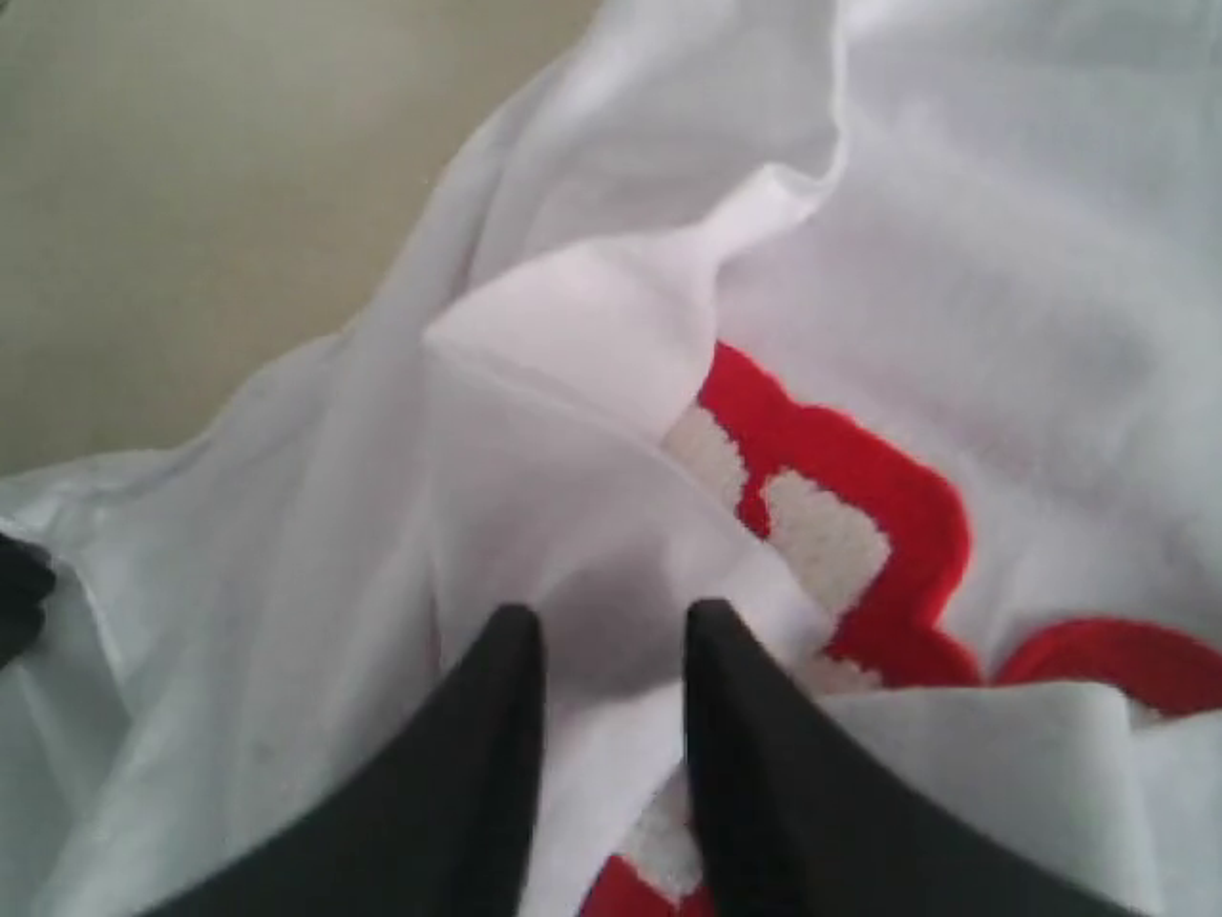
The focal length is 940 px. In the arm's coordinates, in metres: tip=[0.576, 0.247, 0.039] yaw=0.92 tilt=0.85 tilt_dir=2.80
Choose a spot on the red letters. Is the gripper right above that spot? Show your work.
Red letters: pixel (860, 495)
Going straight down, the gripper lands at: (638, 688)
Offset right in the picture ≈ 0.033 m
Offset up in the picture ≈ 0.033 m
Picture right, in the arm's axes = (cos(yaw), sin(yaw)) = (cos(0.92), sin(0.92)) = (0.606, 0.796)
Picture up, in the arm's axes = (-sin(yaw), cos(yaw)) = (-0.796, 0.606)
Move = offset right · picture right + offset up · picture up = 0.033 · (0.606, 0.796) + 0.033 · (-0.796, 0.606) = (-0.006, 0.046) m
Target = tip + move = (0.576, 0.247) + (-0.006, 0.046) = (0.570, 0.293) m
Length of the move = √((-0.006)² + 0.046²) = 0.046 m
Lined up (within 0.02 m)? 0.046 ≥ 0.02, so no
